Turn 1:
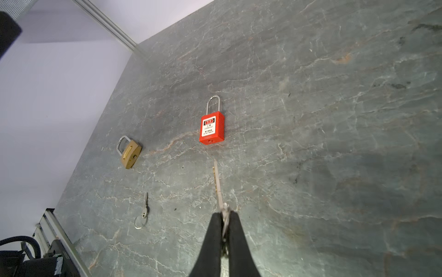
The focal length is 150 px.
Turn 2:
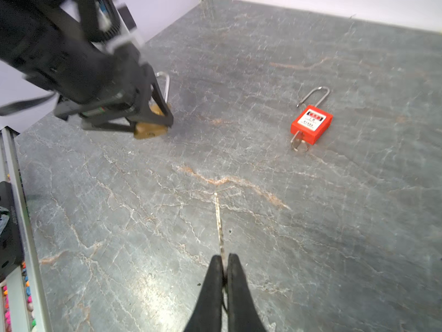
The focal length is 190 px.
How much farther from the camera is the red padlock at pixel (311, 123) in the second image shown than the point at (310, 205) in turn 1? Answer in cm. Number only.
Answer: 9.4
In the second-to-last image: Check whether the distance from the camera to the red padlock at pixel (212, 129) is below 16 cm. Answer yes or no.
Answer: no
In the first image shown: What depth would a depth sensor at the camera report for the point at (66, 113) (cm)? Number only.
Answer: 58.8
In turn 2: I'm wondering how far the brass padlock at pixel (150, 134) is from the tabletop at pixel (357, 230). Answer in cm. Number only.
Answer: 28.8
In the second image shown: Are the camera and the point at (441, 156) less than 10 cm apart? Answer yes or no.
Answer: no
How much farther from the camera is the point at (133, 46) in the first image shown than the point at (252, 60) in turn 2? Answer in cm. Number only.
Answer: 37.3
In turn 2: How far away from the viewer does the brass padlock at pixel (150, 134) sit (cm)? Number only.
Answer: 27.6
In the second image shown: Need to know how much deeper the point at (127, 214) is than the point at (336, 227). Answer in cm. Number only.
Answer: 7.4
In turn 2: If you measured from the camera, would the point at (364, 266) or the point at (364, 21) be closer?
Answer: point at (364, 266)
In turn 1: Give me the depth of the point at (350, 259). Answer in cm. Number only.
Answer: 13.7
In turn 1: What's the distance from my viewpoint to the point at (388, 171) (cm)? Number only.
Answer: 14.5
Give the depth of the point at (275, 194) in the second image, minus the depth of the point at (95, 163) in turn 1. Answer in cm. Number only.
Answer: -24.3
